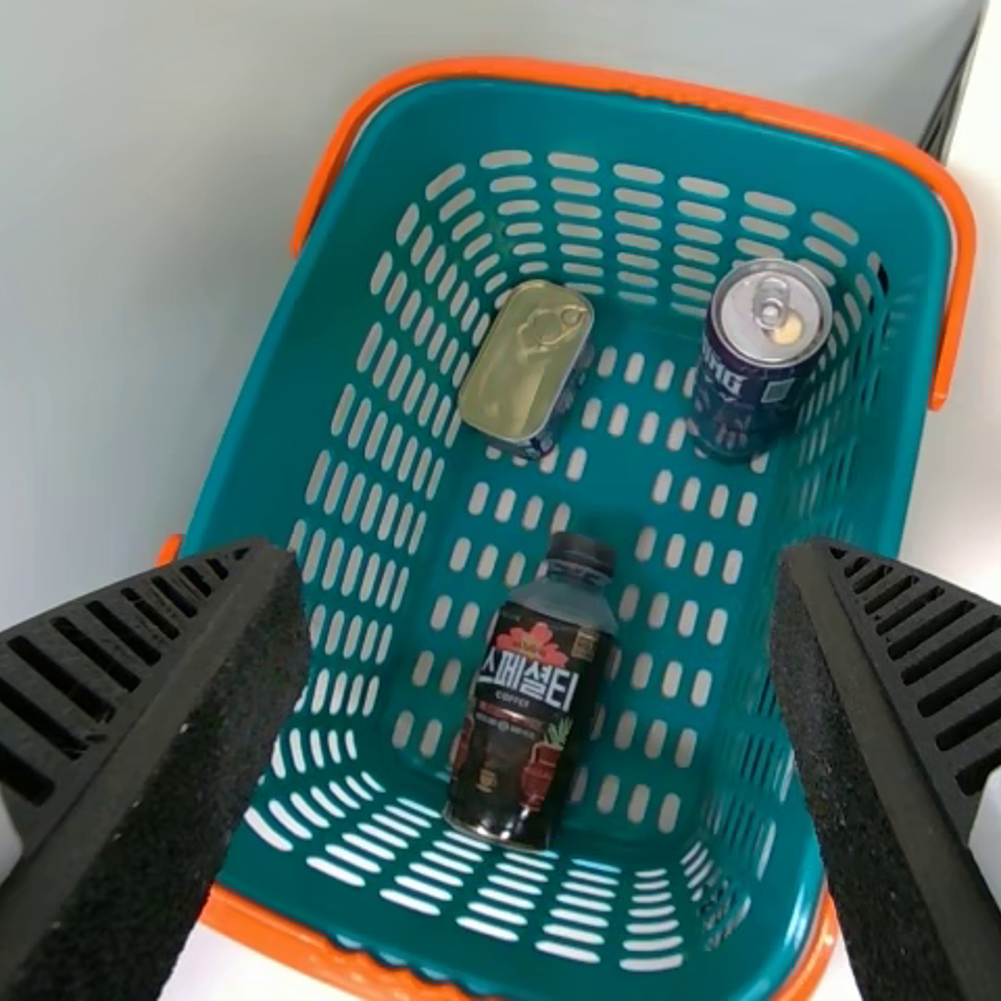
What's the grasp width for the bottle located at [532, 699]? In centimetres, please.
That'd be about 6.6 cm.
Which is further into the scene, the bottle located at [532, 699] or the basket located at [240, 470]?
It's the bottle.
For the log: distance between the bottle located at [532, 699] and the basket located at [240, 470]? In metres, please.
~0.185 m
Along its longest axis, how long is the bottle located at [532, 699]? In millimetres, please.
I'd say 162 mm.
